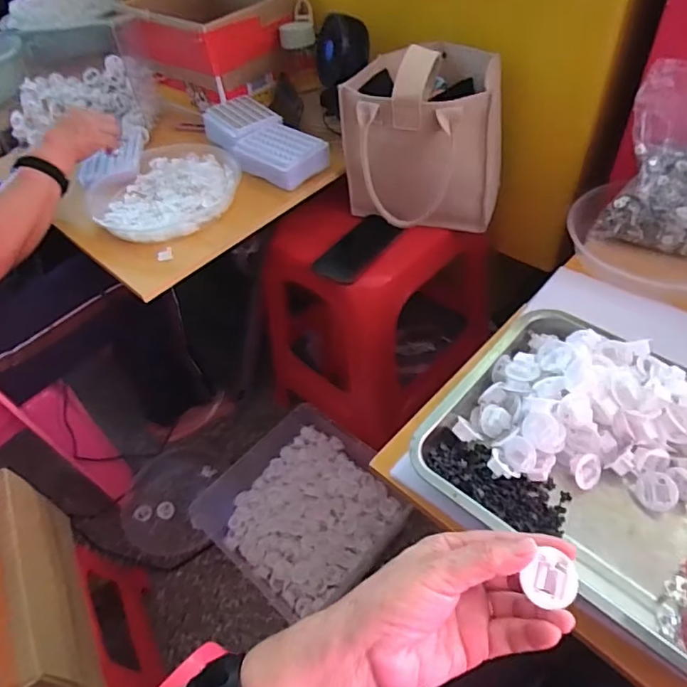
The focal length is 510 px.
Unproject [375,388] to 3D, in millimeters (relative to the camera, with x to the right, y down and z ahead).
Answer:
(63, 89, 1012)

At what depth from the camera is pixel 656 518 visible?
1.598 ft

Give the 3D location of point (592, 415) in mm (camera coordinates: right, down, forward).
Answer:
(237, 69, 488)

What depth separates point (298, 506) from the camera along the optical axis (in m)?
1.071

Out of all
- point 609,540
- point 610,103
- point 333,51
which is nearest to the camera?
point 609,540

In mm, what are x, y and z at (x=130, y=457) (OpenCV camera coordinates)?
(-573, 307, 1376)

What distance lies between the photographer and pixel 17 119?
1237mm

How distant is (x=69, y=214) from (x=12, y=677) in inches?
28.35

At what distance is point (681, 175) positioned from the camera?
66.8 centimetres

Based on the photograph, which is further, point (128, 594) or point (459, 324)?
point (459, 324)

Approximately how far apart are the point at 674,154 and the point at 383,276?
428 millimetres

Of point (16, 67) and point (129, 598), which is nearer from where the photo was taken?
point (129, 598)

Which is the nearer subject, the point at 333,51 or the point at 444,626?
the point at 444,626

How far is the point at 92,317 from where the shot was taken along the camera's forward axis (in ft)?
3.520

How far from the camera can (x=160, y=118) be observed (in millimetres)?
1138

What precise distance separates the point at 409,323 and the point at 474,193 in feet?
2.010

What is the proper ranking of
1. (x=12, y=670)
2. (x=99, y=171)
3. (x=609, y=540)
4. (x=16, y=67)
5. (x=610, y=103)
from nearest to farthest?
1. (x=609, y=540)
2. (x=12, y=670)
3. (x=610, y=103)
4. (x=99, y=171)
5. (x=16, y=67)

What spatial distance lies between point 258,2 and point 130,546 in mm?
1199

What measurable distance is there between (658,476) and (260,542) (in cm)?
79.1

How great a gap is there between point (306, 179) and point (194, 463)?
80.5 cm

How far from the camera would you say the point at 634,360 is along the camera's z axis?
0.531 meters

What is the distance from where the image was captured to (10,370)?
937 mm

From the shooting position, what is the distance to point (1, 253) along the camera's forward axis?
846mm
